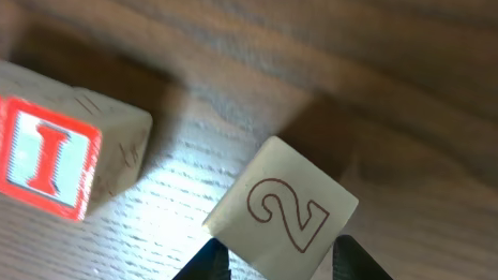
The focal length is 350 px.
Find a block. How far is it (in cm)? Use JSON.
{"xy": [277, 218], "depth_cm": 9.2}
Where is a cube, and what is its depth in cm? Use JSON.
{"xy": [73, 143], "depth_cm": 9.5}
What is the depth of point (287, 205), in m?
0.09
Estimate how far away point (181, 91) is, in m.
0.12
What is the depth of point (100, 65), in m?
0.12
